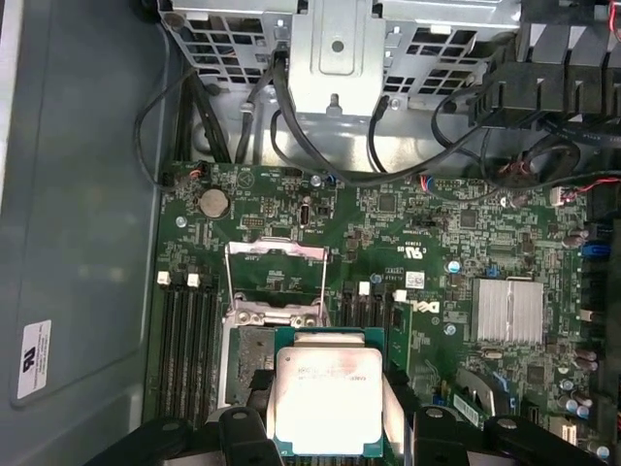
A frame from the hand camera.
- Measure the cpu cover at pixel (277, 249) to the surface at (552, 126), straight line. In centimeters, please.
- 18.5 centimetres
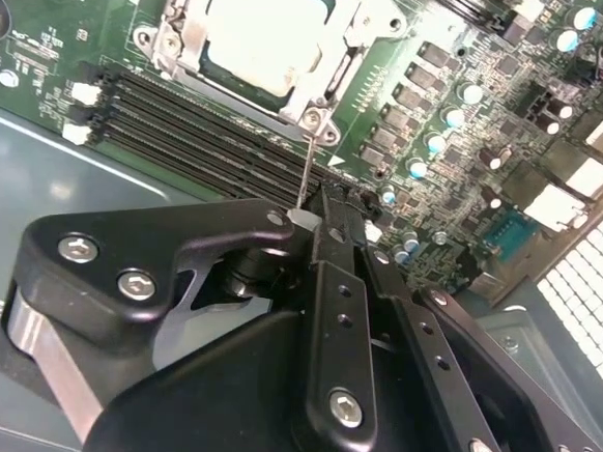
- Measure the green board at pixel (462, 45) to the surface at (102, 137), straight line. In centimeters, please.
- 17.1 centimetres
